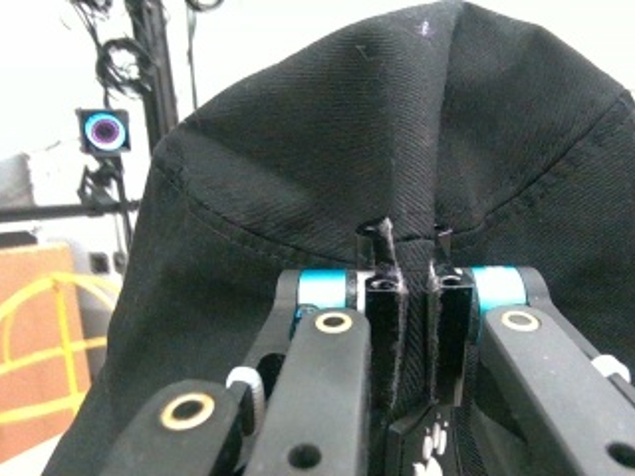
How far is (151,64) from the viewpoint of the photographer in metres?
1.467

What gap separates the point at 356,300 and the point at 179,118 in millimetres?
1596

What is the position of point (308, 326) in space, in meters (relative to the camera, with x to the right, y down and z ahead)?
(-0.001, 0.015, 0.072)

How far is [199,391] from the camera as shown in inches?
2.35

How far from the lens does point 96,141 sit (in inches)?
51.36

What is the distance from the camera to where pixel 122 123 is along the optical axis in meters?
1.315

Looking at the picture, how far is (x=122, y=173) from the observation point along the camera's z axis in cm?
140.2

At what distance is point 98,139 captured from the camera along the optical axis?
1.305 m

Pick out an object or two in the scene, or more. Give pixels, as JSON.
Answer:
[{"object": "hat", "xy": [411, 129]}]

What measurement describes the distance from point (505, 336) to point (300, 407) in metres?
0.035

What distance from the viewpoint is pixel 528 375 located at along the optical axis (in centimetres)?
5.8

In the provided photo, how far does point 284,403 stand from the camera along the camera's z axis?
5.6 cm

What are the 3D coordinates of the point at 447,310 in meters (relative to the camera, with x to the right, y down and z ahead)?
(0.025, 0.014, 0.083)
